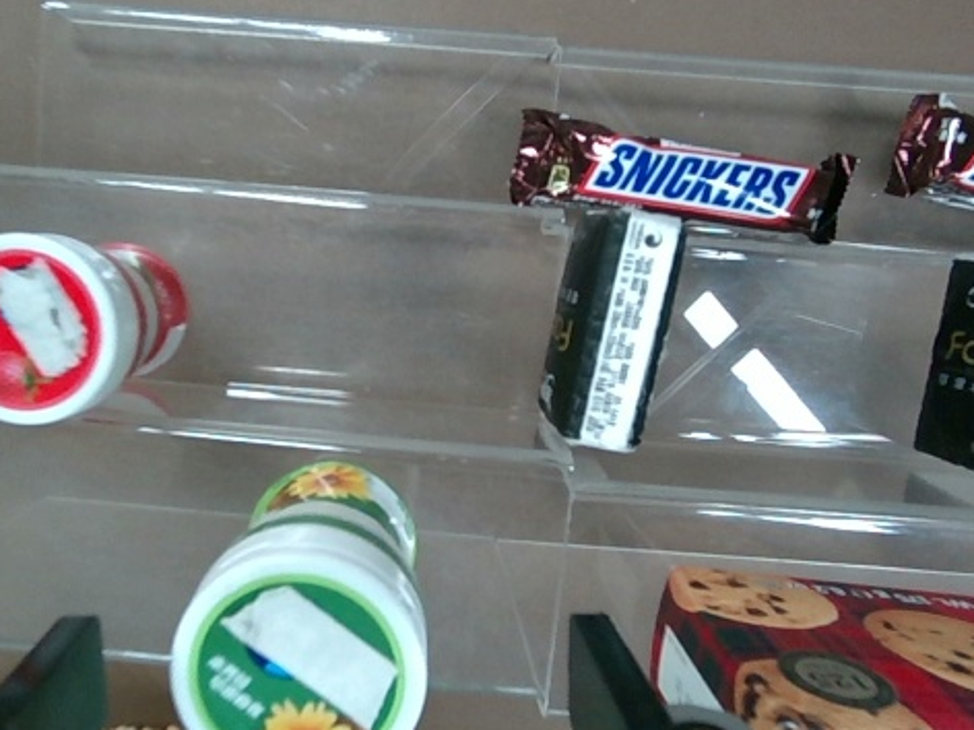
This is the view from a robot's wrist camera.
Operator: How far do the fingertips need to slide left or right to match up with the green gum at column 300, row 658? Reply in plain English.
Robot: Roughly 0.009 m left.
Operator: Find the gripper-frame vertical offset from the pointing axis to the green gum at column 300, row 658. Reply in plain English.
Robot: 0.011 m down.
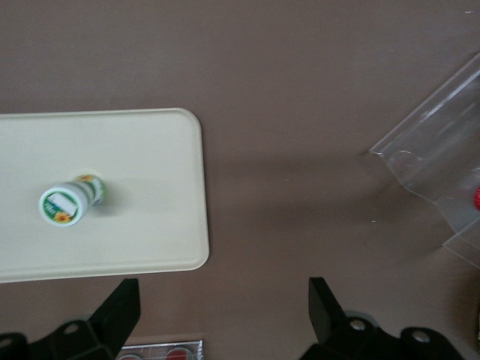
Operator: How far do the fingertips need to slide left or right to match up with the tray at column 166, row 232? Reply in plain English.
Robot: Roughly 0.121 m left.
